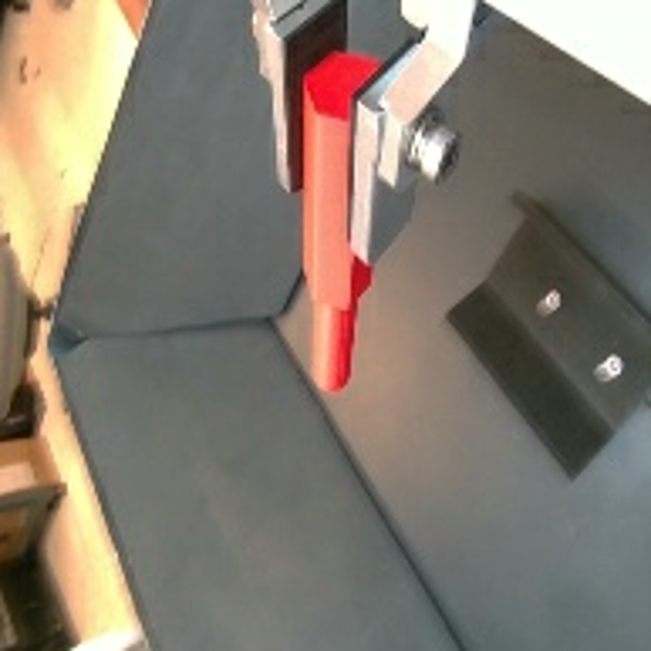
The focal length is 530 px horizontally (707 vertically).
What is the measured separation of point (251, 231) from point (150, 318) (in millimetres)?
135

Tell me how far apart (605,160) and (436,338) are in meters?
0.159

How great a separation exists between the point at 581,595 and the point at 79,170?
7.951 ft

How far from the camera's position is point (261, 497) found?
477mm

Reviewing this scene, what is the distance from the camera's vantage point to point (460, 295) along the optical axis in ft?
1.406

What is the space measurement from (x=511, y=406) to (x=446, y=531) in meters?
0.096

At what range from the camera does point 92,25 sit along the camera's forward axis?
2.265 m

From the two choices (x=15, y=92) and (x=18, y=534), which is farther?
(x=15, y=92)

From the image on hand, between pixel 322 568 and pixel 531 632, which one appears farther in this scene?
pixel 322 568

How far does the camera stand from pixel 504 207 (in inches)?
16.01

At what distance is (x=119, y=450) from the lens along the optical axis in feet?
1.649

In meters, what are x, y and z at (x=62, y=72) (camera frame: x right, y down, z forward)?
(-1.256, -0.907, 2.443)

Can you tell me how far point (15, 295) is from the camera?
5.428 feet

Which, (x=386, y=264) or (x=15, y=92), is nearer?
(x=386, y=264)

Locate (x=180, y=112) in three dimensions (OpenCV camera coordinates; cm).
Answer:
(-13.3, -14.6, 47.4)

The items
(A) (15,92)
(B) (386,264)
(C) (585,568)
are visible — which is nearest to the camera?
(C) (585,568)

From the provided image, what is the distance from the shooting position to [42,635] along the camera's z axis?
2.130 meters

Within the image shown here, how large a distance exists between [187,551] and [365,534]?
0.156 m

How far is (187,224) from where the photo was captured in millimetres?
512

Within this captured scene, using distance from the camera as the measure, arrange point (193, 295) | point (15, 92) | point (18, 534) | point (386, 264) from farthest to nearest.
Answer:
point (15, 92) > point (18, 534) > point (193, 295) > point (386, 264)

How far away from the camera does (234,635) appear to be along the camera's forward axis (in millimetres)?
432

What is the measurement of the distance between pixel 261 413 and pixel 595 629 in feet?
0.987

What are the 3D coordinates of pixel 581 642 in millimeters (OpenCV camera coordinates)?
(178, 166, 373)
